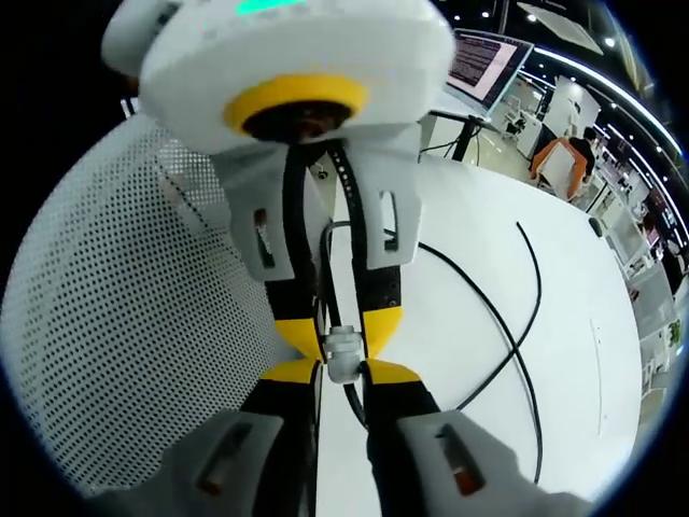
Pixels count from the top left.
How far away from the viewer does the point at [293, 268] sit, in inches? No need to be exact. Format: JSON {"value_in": 4}
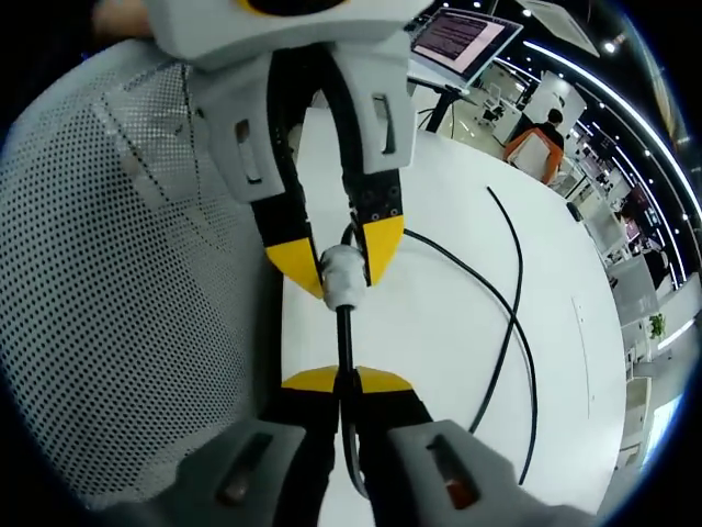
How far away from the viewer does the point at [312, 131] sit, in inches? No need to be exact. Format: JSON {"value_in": 14}
